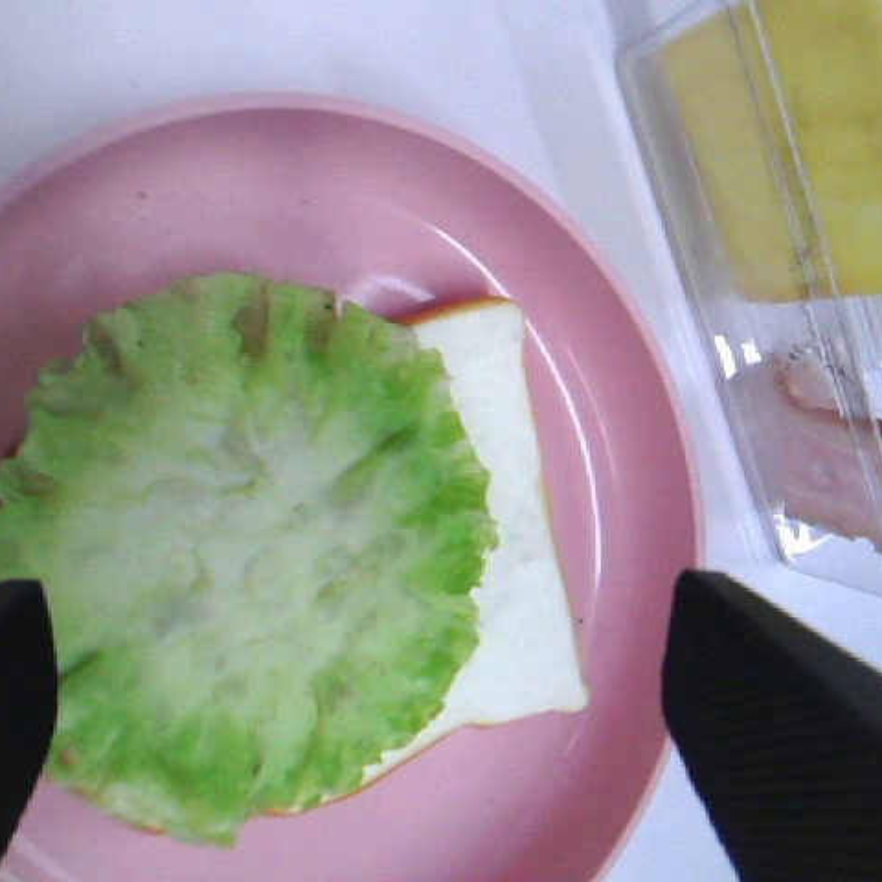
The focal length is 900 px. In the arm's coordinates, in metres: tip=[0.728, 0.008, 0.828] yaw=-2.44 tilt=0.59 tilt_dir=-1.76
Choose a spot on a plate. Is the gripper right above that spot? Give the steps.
Plate: at (359, 201)
Where the gripper would land: (185, 552)
Offset right in the picture ≈ 0.047 m
Offset up in the picture ≈ 0.080 m
Picture right, in the arm's axes = (cos(yaw), sin(yaw)) = (cos(-2.44), sin(-2.44)) = (-0.764, -0.645)
Picture up, in the arm's axes = (-sin(yaw), cos(yaw)) = (0.645, -0.764)
Move = offset right · picture right + offset up · picture up = 0.047 · (-0.764, -0.645) + 0.080 · (0.645, -0.764) = (0.016, -0.091) m
New position = tip + move = (0.728, 0.008) + (0.016, -0.091) = (0.744, -0.083) m
Length of the move = √(0.016² + (-0.091)²) = 0.092 m
Lined up (within 0.02 m)? 0.092 ≥ 0.02, so no
